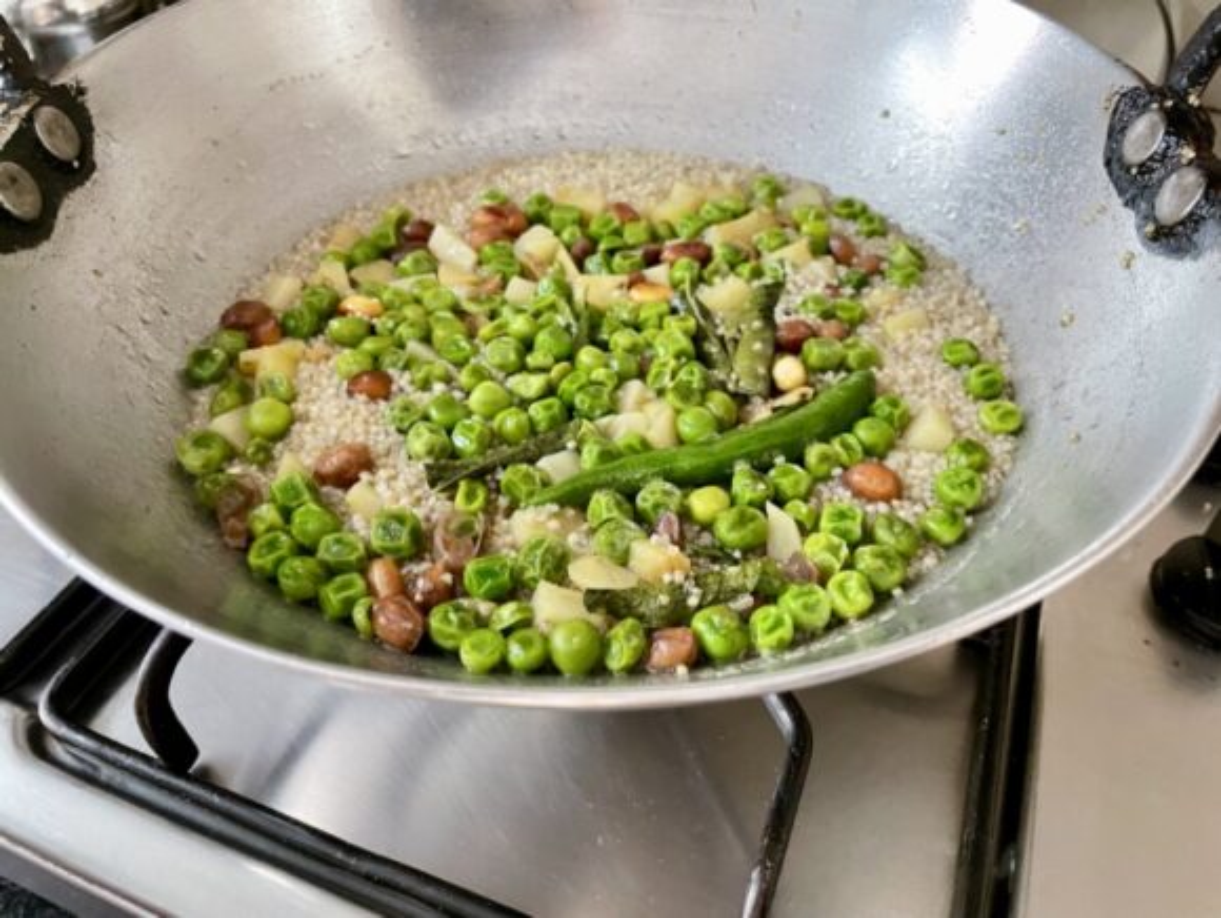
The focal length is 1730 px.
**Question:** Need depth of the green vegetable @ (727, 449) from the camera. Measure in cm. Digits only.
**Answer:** 35.4

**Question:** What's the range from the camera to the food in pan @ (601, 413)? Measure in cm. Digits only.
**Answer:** 37.1

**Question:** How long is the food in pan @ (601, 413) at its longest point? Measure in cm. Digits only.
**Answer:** 17.8

